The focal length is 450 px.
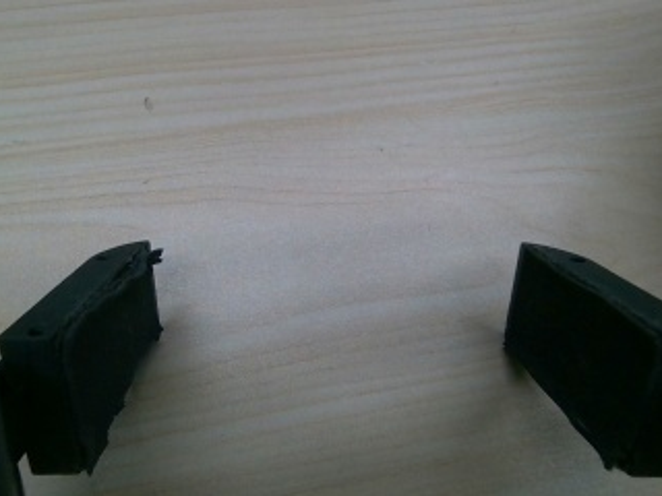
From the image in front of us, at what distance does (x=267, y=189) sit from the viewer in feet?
0.399

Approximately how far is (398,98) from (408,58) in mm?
18

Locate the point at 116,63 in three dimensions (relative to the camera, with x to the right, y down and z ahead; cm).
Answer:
(-7.0, -6.0, 14.0)

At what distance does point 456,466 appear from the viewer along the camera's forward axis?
0.093 m

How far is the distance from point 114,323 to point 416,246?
0.074 m

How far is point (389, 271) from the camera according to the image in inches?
4.44

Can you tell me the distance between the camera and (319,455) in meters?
0.092

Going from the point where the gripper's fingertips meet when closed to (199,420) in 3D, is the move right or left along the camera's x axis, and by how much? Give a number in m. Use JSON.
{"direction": "left", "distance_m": 0.028}

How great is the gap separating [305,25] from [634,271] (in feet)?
0.405

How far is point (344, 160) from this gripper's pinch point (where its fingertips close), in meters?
0.035

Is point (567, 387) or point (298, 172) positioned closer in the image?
point (567, 387)

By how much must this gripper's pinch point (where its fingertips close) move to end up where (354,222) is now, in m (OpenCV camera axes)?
(0.005, -0.014, 0.005)

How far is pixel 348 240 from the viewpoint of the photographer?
11.6 centimetres

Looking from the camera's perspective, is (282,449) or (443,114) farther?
(443,114)

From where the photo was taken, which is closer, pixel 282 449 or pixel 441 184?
pixel 282 449

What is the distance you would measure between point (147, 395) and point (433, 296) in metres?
0.069

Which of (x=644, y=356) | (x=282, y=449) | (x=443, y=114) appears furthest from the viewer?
(x=443, y=114)

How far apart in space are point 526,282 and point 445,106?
7.2cm

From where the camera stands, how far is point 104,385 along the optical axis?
0.231ft

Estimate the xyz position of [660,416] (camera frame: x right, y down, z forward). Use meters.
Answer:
(0.045, 0.023, 0.064)

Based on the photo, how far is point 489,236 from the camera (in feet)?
0.392

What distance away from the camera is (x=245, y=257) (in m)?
0.112

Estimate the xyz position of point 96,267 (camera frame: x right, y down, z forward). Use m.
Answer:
(-0.043, 0.004, 0.079)

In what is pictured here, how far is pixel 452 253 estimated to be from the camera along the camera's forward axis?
116 mm

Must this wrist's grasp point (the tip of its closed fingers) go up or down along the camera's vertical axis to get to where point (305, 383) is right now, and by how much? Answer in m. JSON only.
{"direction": "down", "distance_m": 0.022}

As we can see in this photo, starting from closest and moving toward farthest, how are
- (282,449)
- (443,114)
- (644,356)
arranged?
(644,356)
(282,449)
(443,114)

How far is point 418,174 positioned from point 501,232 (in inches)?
1.05
